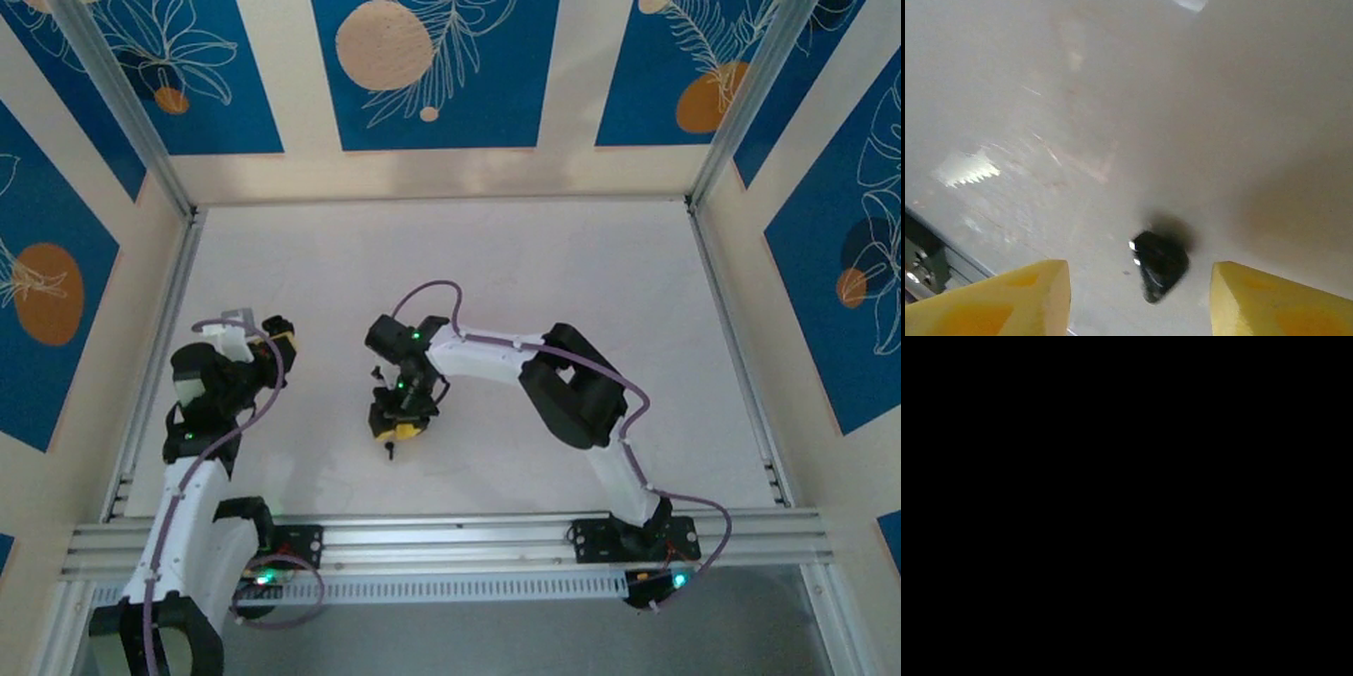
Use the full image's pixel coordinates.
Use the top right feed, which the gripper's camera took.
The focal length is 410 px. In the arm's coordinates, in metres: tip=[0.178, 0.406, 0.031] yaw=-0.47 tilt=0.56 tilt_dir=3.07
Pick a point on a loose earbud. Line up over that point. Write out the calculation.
Loose earbud: at (1158, 265)
Spot straight below the gripper: (1175, 225)
Offset right in the image: about -0.001 m
Offset up in the image: about -0.007 m
Image right, in the arm's axes = (cos(yaw), sin(yaw)) = (cos(-0.47), sin(-0.47)) = (0.892, -0.453)
Image up, in the arm's axes = (-sin(yaw), cos(yaw)) = (0.453, 0.892)
Move = offset right * image right + offset up * image up = -0.001 * (0.892, -0.453) + (-0.007) * (0.453, 0.892) = (-0.004, -0.006) m
Goal = tip + move = (0.178, 0.406) + (-0.004, -0.006) = (0.174, 0.400) m
Distance to move = sqrt((-0.004)^2 + (-0.006)^2) = 0.007 m
Lined up before the move (within 0.02 m)? 0.007 < 0.02, so yes
